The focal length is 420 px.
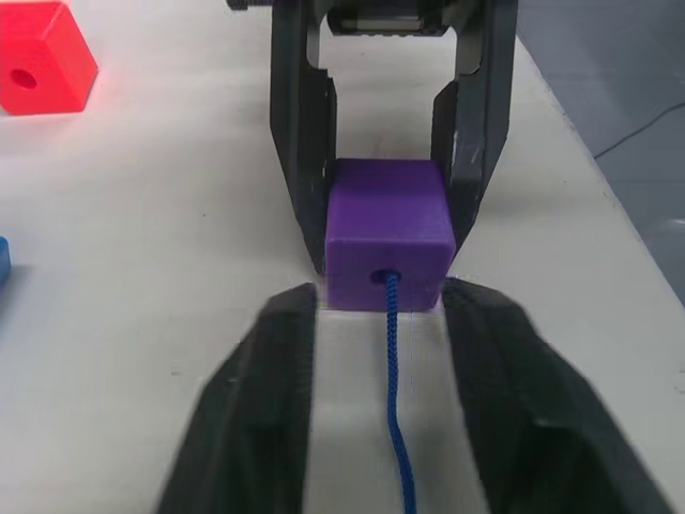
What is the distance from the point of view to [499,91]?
0.097 m

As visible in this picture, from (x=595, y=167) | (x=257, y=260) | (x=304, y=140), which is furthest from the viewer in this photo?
(x=595, y=167)

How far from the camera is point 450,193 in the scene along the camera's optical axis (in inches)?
3.98

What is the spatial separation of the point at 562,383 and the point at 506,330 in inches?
0.47

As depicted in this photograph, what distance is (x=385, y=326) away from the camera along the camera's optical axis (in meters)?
0.112

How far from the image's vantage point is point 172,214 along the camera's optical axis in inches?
5.29

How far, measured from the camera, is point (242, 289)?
0.118 meters

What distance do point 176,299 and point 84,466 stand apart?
0.044 metres

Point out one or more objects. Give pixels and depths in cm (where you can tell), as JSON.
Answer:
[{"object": "lace", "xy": [394, 398]}, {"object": "purple block", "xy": [384, 245], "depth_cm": 9.5}, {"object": "red cube", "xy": [41, 71], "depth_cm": 14.9}]

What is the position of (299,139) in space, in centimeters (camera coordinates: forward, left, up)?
(10.1, 1.1, 2.8)

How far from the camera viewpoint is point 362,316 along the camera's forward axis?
11.3cm

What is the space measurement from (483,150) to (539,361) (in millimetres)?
53

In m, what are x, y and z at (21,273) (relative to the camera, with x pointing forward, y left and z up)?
(0.122, 0.095, -0.005)

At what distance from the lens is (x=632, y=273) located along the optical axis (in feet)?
0.402

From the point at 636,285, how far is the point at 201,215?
13.2 cm

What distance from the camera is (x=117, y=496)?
0.090 meters

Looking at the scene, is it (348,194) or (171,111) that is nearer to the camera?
(348,194)

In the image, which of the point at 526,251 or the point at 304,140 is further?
the point at 526,251
